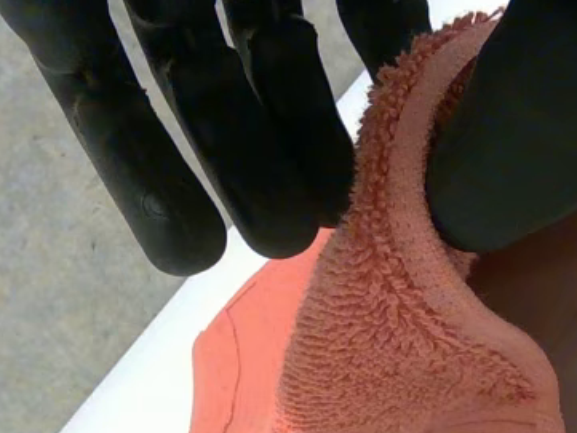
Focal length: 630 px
- How much farther from the viewer is the spot at pixel column 360, row 88 than the spot at pixel column 192, row 325? Reply in plain English.
- From the viewpoint, the spot at pixel column 360, row 88 is farther than the spot at pixel column 192, row 325 by approximately 14.2 cm.
- Let me know the depth of the spot at pixel column 69, row 296. Reply in plain English.
- The scene depth at the spot at pixel column 69, row 296 is 68.1 cm.
- Depth of the spot at pixel column 23, row 181 from the viewer? Reply in plain English.
- From where the picture was taken, the spot at pixel column 23, row 181 is about 66.3 cm away.
- How far off is the spot at pixel column 59, row 387 from whoever took this picture? Reply in plain English.
- The z-distance from the camera to the spot at pixel column 59, row 387 is 68.2 cm.
- What's the range from the camera to the spot at pixel column 93, row 339? Reply in plain English.
- From the lens, the spot at pixel column 93, row 339 is about 69.0 cm away.
